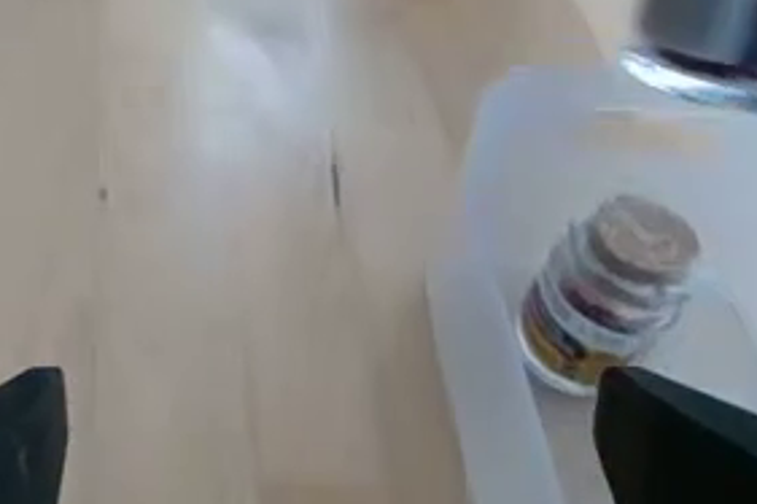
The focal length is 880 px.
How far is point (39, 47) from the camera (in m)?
0.36
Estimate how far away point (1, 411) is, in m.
0.09
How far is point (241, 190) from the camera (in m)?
0.33
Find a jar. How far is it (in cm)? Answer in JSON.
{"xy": [607, 295], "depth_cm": 24.9}
